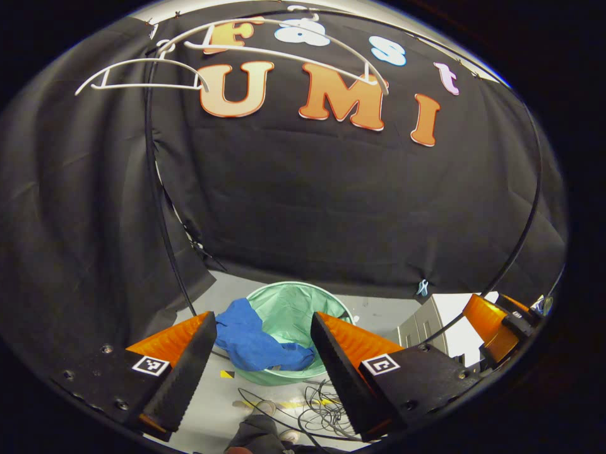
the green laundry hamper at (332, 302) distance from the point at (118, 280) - 847 millimetres
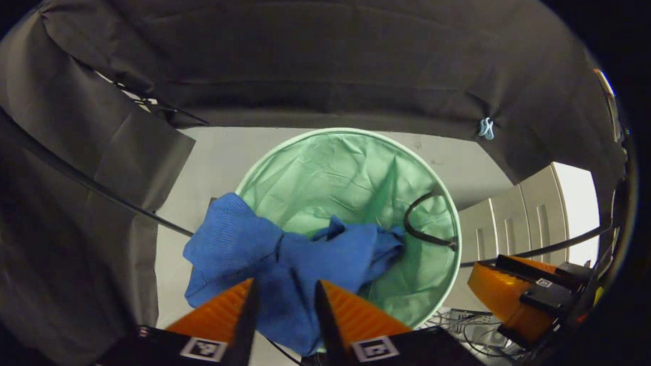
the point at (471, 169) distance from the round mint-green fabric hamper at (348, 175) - 869 millimetres
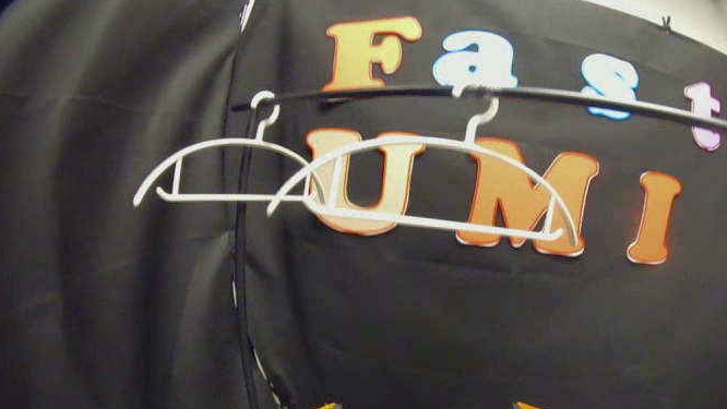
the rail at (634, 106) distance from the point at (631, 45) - 831 millimetres
